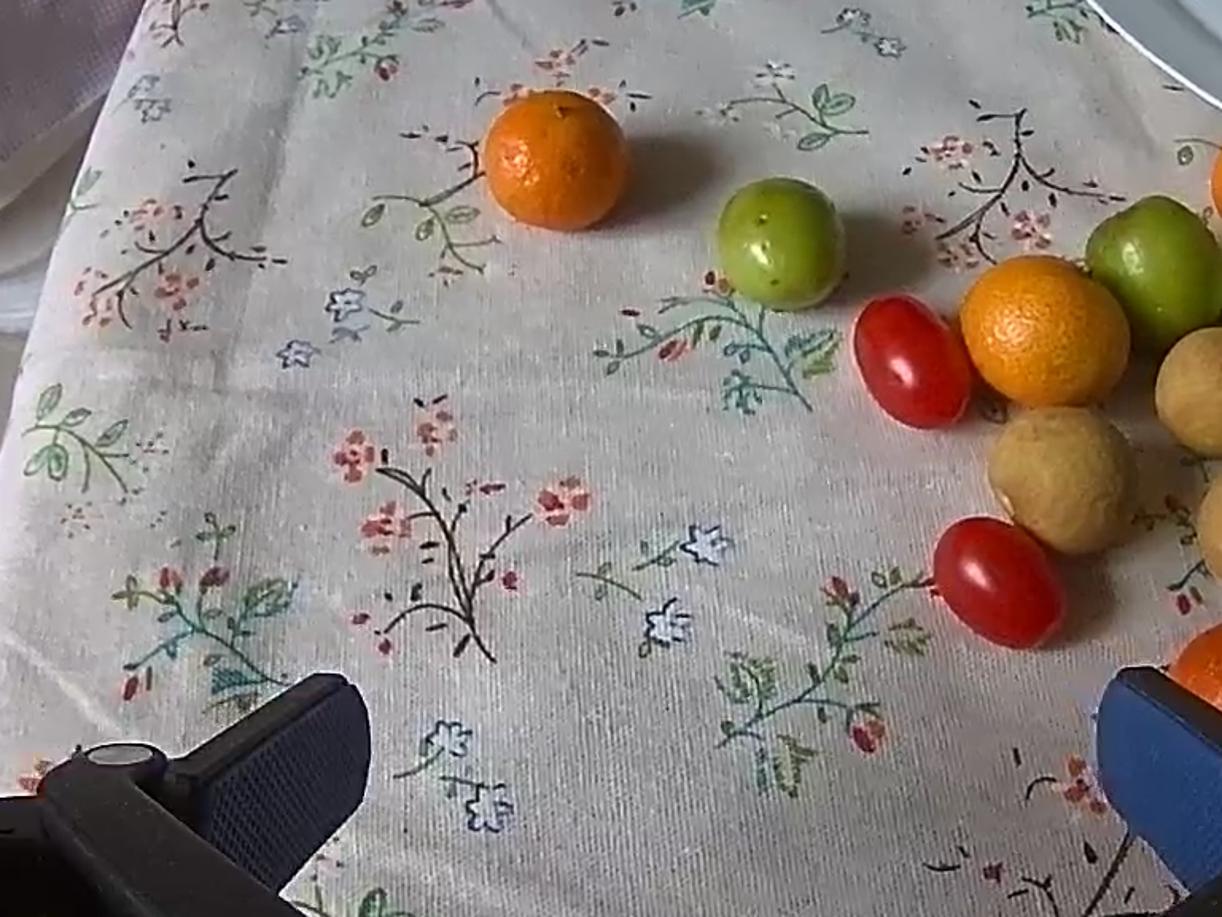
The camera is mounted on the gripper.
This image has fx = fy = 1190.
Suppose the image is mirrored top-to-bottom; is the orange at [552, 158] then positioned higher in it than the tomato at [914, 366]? no
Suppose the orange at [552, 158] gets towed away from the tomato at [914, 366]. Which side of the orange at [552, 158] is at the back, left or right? right
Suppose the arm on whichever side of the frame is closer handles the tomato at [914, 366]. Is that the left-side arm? no
